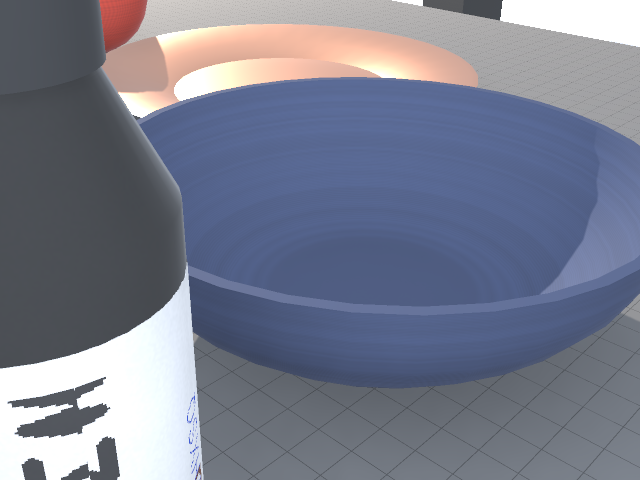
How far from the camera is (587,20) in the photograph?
103.23 inches

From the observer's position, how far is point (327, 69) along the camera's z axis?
0.444 meters

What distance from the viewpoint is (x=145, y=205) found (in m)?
0.103

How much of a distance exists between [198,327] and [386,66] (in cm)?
30.5

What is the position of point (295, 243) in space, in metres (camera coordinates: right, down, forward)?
(-0.008, 0.001, 0.256)

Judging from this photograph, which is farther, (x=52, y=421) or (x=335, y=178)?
(x=335, y=178)

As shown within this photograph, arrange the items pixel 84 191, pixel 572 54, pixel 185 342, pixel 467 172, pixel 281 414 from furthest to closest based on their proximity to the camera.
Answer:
1. pixel 572 54
2. pixel 467 172
3. pixel 281 414
4. pixel 185 342
5. pixel 84 191

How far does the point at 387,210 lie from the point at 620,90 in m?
0.228

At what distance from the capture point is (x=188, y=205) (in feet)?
0.810

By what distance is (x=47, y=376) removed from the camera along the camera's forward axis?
3.87 inches

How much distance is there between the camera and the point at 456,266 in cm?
24.5

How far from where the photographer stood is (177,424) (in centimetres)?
12.0

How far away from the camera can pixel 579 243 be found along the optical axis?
23.1cm

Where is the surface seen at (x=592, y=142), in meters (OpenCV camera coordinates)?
(0.086, -0.031, 0.242)

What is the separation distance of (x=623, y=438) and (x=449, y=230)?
10.0 centimetres

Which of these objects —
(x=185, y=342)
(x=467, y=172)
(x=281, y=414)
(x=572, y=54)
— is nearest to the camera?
(x=185, y=342)

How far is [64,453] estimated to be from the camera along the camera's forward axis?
105 millimetres

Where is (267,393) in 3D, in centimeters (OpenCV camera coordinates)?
(-1.3, 3.9, 19.5)

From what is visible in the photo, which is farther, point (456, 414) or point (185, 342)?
point (456, 414)

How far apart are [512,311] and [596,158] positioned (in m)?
0.112

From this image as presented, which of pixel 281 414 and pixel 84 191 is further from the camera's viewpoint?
pixel 281 414

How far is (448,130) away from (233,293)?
0.495 feet

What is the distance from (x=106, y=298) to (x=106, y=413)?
0.018 meters
